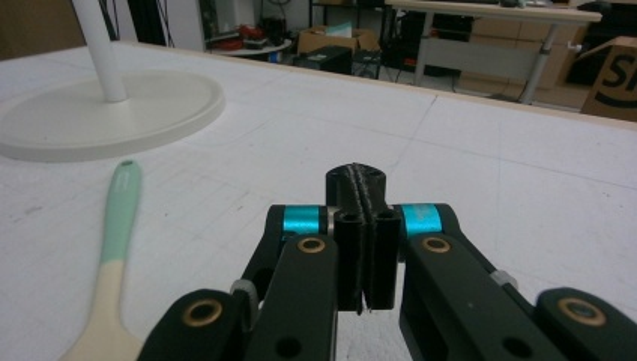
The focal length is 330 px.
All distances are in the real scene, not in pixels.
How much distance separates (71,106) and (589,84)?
102.24 inches

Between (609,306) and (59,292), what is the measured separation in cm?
20.1

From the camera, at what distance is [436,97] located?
389 millimetres

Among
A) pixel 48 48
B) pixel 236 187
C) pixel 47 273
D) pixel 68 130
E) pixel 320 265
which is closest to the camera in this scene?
pixel 320 265

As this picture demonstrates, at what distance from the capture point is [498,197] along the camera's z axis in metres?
0.226

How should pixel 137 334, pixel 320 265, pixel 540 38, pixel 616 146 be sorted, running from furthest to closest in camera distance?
pixel 540 38 > pixel 616 146 > pixel 137 334 > pixel 320 265

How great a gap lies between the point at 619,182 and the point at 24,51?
2.156m

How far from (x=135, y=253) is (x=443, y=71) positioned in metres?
2.791

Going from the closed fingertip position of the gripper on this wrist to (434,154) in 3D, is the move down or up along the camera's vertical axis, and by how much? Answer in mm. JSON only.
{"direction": "up", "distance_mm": 31}

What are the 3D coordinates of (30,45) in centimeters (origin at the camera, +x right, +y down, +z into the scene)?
(-137.5, -64.3, 154.7)

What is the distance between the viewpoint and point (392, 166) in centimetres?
25.7

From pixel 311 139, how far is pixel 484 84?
8.517 ft

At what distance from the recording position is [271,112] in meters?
0.341

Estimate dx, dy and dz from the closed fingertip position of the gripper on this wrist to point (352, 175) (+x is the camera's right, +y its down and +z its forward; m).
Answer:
(0.001, -0.010, -0.014)

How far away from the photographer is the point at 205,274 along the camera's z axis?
16.3cm

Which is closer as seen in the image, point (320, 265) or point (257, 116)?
point (320, 265)

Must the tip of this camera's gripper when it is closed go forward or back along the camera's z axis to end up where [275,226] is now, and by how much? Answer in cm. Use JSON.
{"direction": "back", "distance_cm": 2.7}

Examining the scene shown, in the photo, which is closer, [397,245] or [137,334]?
[397,245]

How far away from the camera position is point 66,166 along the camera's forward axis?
24.6cm

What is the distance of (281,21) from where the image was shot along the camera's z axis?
3.121m

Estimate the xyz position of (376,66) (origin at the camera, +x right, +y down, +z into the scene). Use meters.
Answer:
(0.309, -0.608, 1.742)

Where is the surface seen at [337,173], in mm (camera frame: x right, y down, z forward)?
(6, -2, 99)

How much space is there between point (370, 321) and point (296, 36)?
327.0cm

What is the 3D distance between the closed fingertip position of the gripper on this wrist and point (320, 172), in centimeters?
13.6

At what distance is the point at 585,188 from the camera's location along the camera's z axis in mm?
238

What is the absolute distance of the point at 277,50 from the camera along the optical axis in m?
2.865

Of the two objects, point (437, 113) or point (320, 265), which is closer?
point (320, 265)
